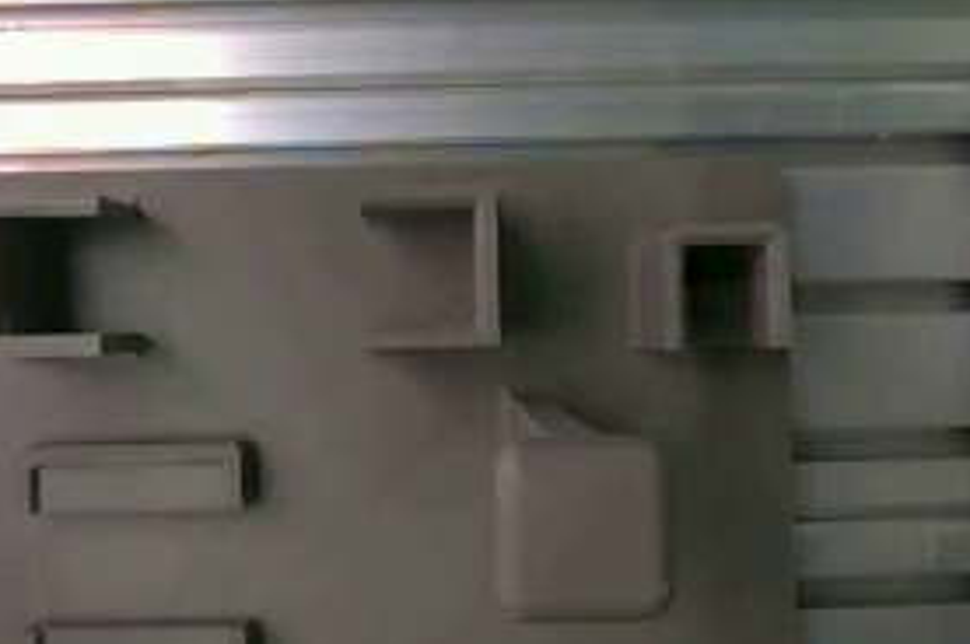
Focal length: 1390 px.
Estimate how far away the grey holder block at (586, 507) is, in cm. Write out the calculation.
Physical span ≈ 2.7 cm
Edges: (499, 507), (663, 507)
Apparent span = 663 - 499 = 164 px
Depth = focal length · physical span / apparent span = 1390 · 2.7 / 164 = 22.9 cm
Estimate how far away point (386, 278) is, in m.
0.36
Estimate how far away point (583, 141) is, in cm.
37.3
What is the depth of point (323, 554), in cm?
36.4
